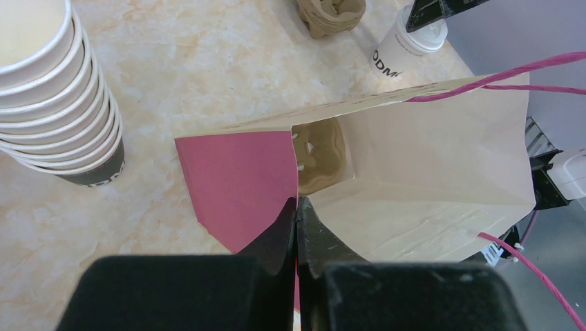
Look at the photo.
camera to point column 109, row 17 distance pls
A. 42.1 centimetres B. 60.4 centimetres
A
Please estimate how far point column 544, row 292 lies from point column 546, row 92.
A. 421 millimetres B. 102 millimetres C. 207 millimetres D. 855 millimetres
A
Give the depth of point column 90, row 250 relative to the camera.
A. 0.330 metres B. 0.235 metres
A
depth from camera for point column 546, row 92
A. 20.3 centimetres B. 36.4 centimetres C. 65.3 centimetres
C
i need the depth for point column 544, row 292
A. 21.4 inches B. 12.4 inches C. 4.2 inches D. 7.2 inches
A
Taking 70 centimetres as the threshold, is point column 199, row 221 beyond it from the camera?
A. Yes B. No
B
